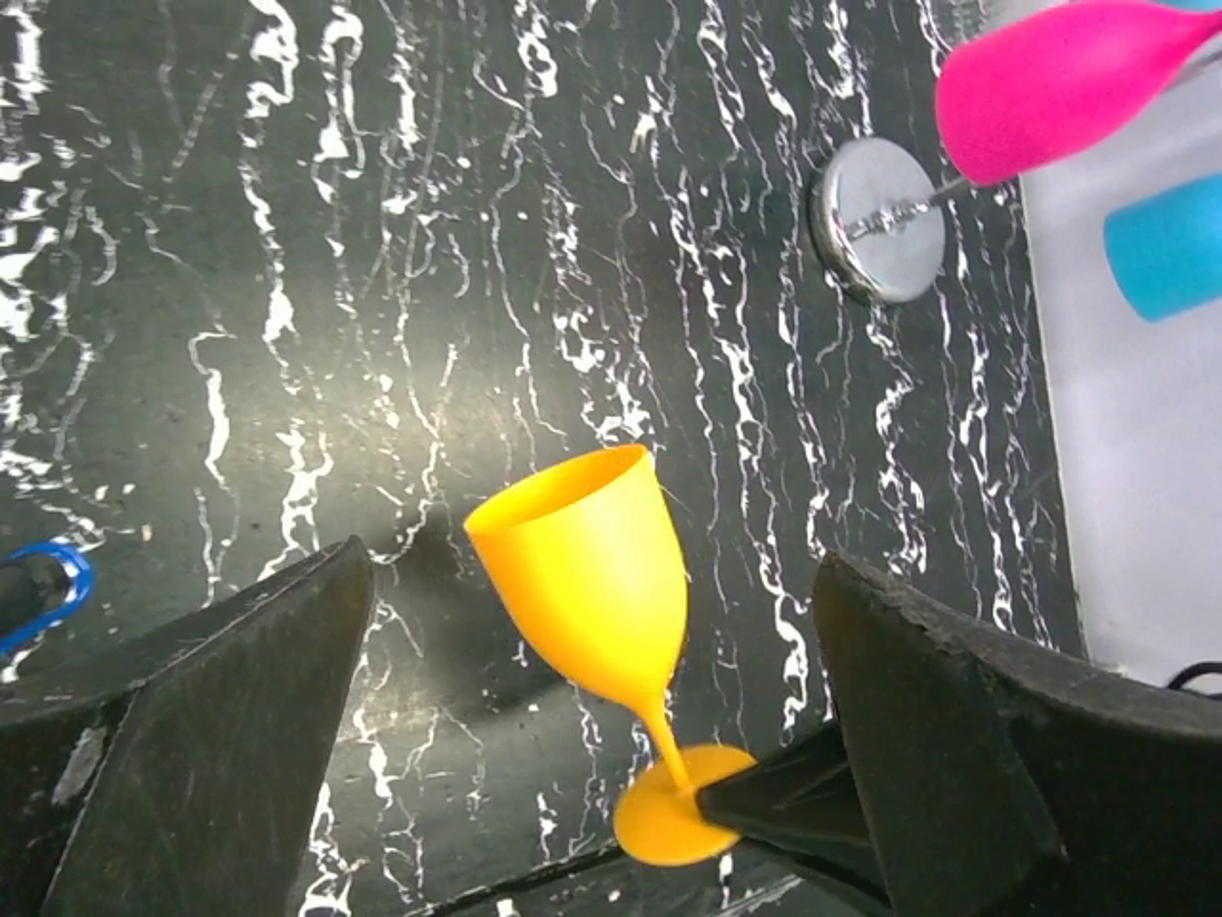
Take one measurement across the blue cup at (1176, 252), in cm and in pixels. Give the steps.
Real size ≈ 7.7 cm
Edge pixels: (1157, 194), (1194, 307)
Size in pixels = √((1194 - 1157)² + (307 - 194)²) = 119 px
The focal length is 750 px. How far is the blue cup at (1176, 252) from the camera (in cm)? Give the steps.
Depth = focal length × real size / size in pixels = 750 × 7.7 / 119 = 48.5 cm
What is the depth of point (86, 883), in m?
0.070
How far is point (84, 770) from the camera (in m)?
0.068
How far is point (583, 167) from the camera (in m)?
0.516
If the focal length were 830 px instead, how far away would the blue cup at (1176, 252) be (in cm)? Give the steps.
Depth = focal length × real size / size in pixels = 830 × 7.7 / 119 = 53.7 cm
